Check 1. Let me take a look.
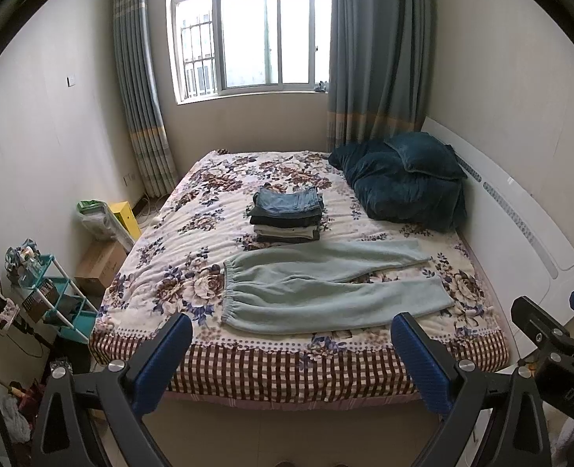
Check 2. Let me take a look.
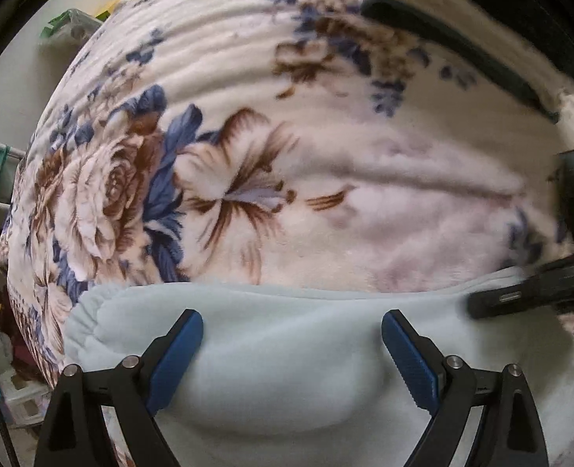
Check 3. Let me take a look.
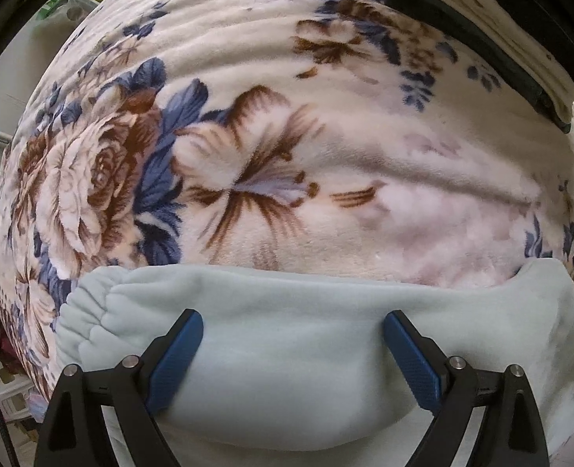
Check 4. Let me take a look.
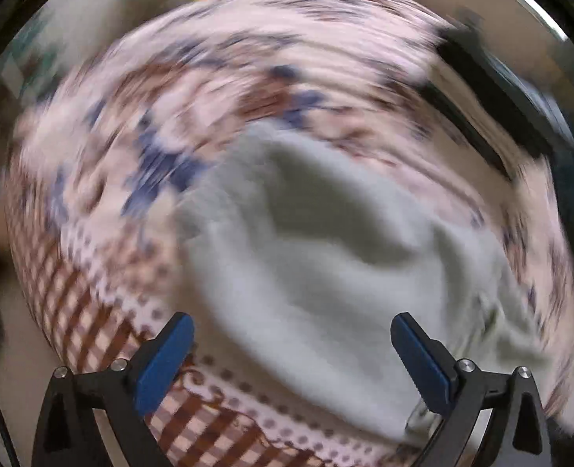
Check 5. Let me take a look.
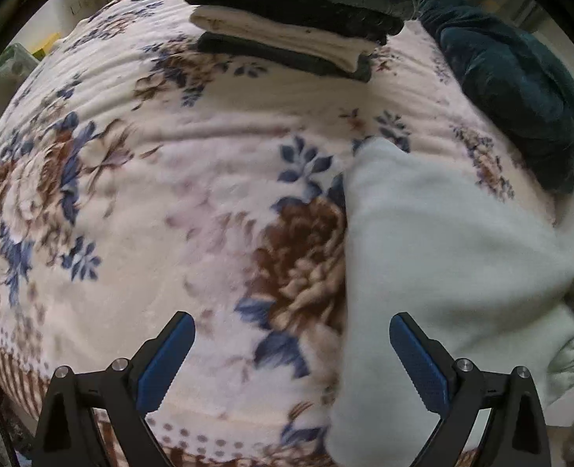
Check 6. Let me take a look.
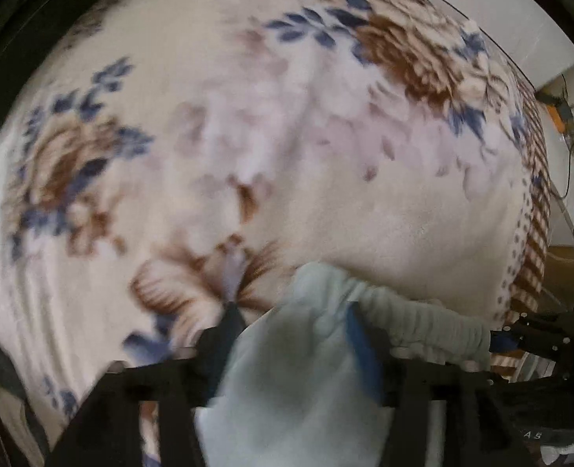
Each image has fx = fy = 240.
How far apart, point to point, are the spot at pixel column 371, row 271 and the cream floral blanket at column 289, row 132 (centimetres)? Approx. 12.0 cm.
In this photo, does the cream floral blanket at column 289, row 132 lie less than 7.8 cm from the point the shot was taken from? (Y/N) N.
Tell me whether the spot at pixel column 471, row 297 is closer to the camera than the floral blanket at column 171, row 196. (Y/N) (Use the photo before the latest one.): Y.
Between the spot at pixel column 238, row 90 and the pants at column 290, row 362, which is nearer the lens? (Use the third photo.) The pants at column 290, row 362.
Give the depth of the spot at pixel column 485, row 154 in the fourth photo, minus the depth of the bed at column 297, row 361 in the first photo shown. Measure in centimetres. -34.3 cm.
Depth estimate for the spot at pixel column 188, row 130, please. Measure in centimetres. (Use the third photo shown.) Approx. 14.9 cm.
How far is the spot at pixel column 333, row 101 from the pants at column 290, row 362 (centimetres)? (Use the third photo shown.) Approx. 15.9 cm.
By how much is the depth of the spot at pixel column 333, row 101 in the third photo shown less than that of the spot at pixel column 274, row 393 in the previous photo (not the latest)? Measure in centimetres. 5.9 cm.
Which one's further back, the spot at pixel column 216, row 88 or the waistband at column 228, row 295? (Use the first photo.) The spot at pixel column 216, row 88.
